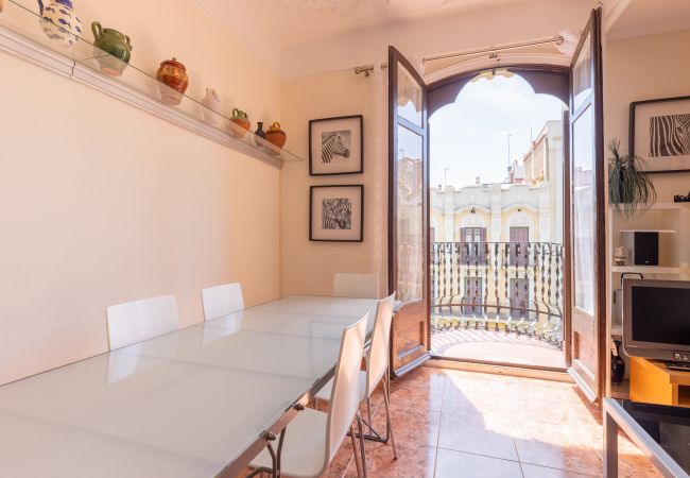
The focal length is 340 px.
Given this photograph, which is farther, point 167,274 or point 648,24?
point 648,24

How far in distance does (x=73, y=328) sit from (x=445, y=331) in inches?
165

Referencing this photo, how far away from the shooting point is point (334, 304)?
237cm

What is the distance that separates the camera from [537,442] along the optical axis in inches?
79.4

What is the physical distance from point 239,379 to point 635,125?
10.7 ft

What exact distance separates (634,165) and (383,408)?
260cm

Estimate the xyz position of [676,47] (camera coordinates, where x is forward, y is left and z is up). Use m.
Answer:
(2.58, -2.52, 1.45)

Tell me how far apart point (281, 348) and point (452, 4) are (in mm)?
3174

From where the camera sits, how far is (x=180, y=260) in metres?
2.30

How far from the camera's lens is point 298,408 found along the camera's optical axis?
97 centimetres

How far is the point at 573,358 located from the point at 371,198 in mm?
2191

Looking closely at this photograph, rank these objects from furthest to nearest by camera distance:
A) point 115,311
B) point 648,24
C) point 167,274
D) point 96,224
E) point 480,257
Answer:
point 480,257 → point 648,24 → point 167,274 → point 96,224 → point 115,311

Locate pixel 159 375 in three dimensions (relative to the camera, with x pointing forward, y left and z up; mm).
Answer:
(1119, 610, -449)

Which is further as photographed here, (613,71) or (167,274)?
(613,71)

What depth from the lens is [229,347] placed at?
4.64ft

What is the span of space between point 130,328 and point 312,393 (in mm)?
920

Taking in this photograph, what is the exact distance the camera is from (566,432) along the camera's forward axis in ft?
6.96

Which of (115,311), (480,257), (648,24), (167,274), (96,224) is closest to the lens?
(115,311)

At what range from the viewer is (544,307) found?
5.43m

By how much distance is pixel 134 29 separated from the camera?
1.96m

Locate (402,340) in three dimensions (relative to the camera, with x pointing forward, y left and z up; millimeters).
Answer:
(2924, -498, -872)

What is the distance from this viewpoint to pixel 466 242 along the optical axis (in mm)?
6152

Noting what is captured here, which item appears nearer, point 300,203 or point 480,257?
point 300,203
